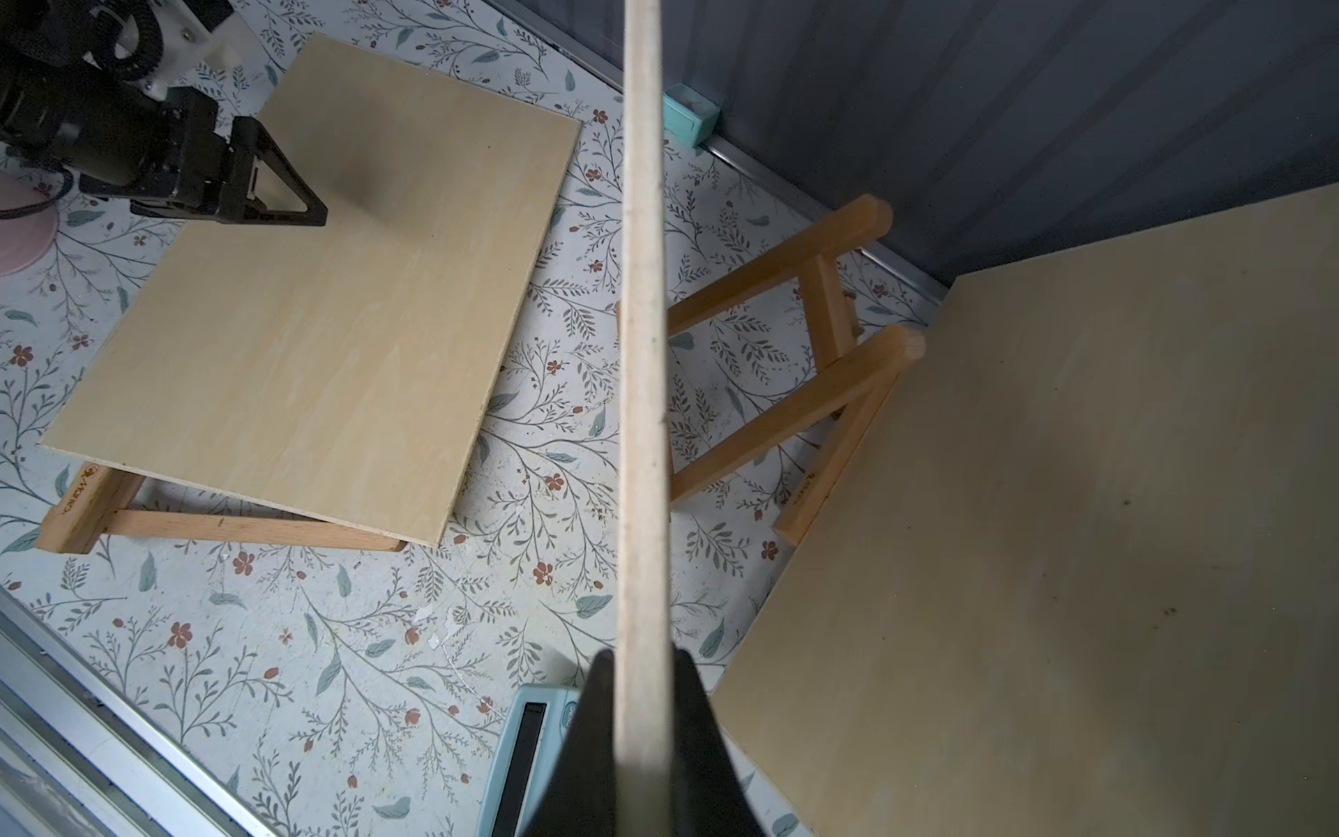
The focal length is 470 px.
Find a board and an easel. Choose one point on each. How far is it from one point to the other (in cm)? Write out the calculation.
Board: pixel (290, 379), depth ≈ 38.9 cm
Easel: pixel (91, 513), depth ≈ 35.8 cm
Offset in the image plane ≈ 16.2 cm
Depth offset = 38.9 − 35.8 = 3.1 cm
Total distance = √(offset in the image plane² + depth offset²) = √(16.2² + 3.1²) = 16.5 cm
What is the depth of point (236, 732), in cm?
36.8
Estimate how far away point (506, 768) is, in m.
0.34
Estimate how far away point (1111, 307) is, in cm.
32.6
